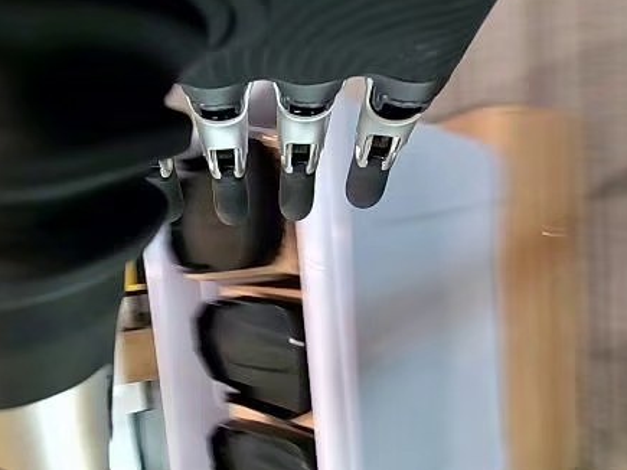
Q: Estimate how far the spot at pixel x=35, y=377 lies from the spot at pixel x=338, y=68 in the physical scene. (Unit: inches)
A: Straight line: 2.9 in.
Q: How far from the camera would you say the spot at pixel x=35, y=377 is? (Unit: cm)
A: Depth: 5.6 cm.
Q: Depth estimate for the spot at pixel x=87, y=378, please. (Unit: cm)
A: About 6.2 cm.
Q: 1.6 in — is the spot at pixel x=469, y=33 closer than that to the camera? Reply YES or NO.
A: NO
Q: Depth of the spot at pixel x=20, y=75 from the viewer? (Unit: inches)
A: Roughly 1.8 in from the viewpoint.
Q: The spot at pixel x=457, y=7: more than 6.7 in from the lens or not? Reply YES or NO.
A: NO
